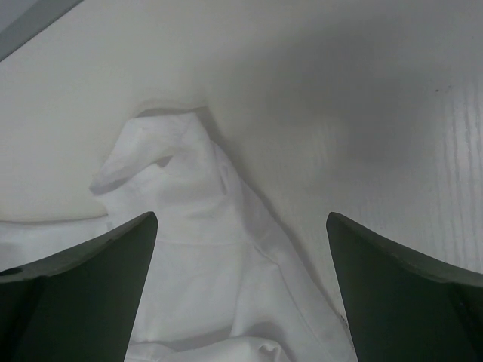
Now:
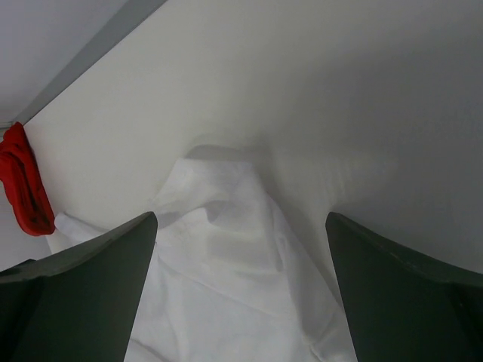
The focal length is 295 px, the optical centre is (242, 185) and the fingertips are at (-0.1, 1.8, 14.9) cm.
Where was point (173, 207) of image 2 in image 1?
[121, 173]
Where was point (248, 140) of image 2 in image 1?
[189, 96]
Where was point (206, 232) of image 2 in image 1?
[156, 188]
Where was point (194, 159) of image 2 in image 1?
[143, 117]
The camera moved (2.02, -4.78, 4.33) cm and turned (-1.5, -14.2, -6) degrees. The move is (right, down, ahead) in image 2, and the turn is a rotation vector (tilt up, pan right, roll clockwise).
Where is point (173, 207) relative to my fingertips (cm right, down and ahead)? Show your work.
Same point in image 1: (121, 173)
Lens distortion: small
Corrected for the turn = (121, 173) rotated by (1.5, 14.2, 6) degrees = (202, 158)
Parallax in y = 158 − 207 = -49 px
Pixels from centre = 158 − 185 = -27 px
Depth = (focal length × move down − pixels from centre × move ahead) ÷ parallax = (295 × (-4.78) − (-27) × 4.33) ÷ (-49) = (-1410.1 − (-116.91)) ÷ (-49) = -1293.19 ÷ (-49) = 26.4 cm
Right of the camera = (x − centre x) × depth ÷ focal length = (173 − 242) × 26.4 ÷ 295 = -6.2 cm
Down from the camera = (y − centre y) × depth ÷ focal length = (207 − 185) × 26.4 ÷ 295 = 2.0 cm
From the fingertips = (right, down, depth) − fingertips = (-6.2, 2.0, 26.4) − (-0.1, 1.8, 14.9) = (-6.1, 0.2, 11.5) cm
Between the fingers? no
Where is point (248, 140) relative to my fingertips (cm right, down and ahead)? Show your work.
Same point in image 1: (189, 96)
Lens distortion: small
Corrected for the turn = (189, 96) rotated by (1.5, 14.2, 6) degrees = (272, 87)
Parallax in y = 87 − 140 = -53 px
Pixels from centre = 87 − 185 = -98 px
Depth = (focal length × move down − pixels from centre × move ahead) ÷ parallax = (295 × (-4.78) − (-98) × 4.33) ÷ (-53) = (-1410.1 − (-424.34)) ÷ (-53) = -985.76 ÷ (-53) = 18.6 cm
Right of the camera = (x − centre x) × depth ÷ focal length = (248 − 242) × 18.6 ÷ 295 = 0.4 cm
Down from the camera = (y − centre y) × depth ÷ focal length = (140 − 185) × 18.6 ÷ 295 = -2.8 cm
From the fingertips = (right, down, depth) − fingertips = (0.4, -2.8, 18.6) − (-0.1, 1.8, 14.9) = (0.5, -4.6, 3.7) cm
Between the fingers? no
